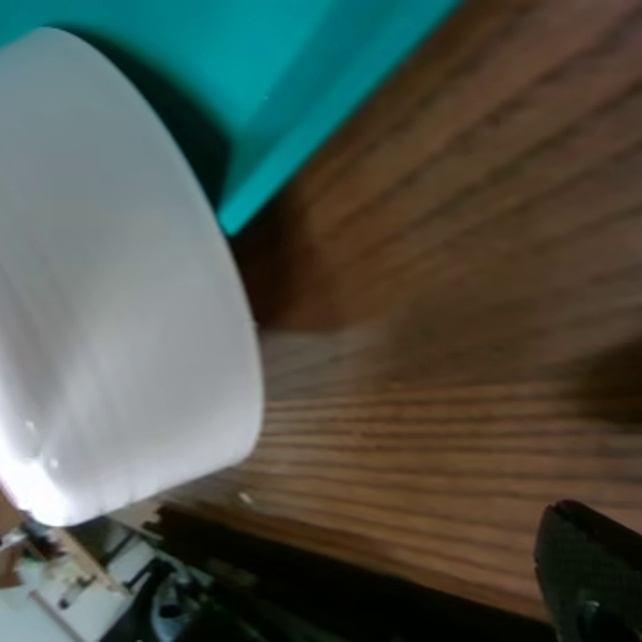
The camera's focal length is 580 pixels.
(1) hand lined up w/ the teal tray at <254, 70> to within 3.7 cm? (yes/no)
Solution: no
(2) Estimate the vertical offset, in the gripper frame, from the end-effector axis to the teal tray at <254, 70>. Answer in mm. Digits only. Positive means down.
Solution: -69
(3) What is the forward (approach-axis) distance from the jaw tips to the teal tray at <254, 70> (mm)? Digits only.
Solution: 37
